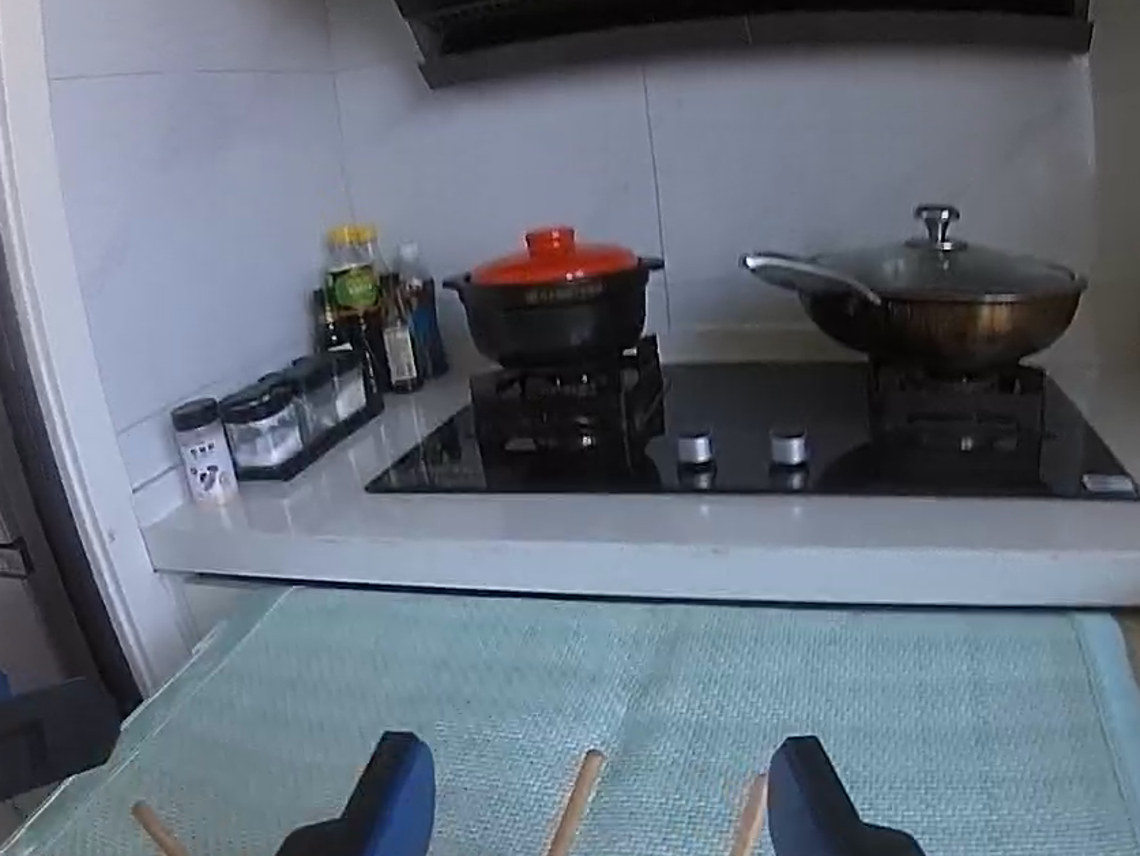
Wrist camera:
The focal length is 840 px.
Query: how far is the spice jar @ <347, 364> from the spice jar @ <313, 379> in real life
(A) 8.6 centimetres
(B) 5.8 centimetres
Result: A
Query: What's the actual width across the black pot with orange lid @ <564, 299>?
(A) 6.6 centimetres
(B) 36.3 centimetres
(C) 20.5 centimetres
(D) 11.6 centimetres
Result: C
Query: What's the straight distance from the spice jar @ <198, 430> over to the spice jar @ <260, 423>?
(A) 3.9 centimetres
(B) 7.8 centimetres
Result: B
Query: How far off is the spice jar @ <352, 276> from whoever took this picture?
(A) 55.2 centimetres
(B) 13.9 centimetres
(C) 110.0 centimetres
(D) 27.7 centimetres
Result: C
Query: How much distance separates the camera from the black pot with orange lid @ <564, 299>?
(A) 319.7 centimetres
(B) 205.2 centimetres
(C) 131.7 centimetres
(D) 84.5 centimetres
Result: D
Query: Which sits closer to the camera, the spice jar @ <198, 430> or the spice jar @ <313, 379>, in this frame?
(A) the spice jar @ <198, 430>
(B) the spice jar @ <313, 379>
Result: A
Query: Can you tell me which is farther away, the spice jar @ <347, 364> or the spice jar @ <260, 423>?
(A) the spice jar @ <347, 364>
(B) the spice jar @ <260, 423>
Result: A
